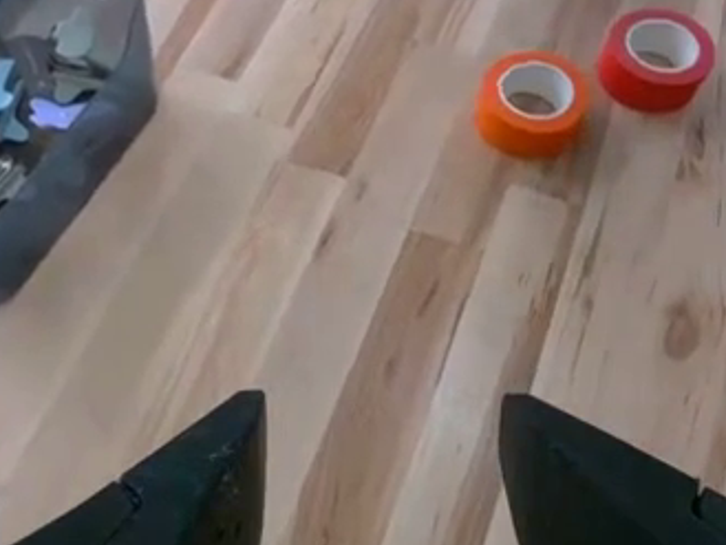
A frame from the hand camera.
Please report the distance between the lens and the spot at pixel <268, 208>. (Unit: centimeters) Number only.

41.2

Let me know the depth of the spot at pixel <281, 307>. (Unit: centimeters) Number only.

38.2

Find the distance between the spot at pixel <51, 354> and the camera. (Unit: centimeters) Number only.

36.4

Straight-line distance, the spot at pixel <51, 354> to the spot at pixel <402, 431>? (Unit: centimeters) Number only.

18.7

